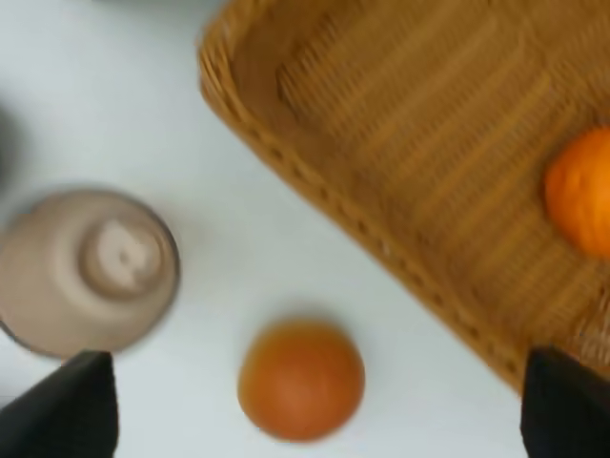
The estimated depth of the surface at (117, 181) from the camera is 32.3 cm.
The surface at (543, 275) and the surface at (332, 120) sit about 16.5 cm from each other.
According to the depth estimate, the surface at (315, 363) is 30.1 cm from the camera.
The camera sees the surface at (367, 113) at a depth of 34.2 cm.
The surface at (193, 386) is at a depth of 33.4 cm.
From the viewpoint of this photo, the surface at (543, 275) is 36.7 cm away.
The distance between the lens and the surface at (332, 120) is 33.2 cm.
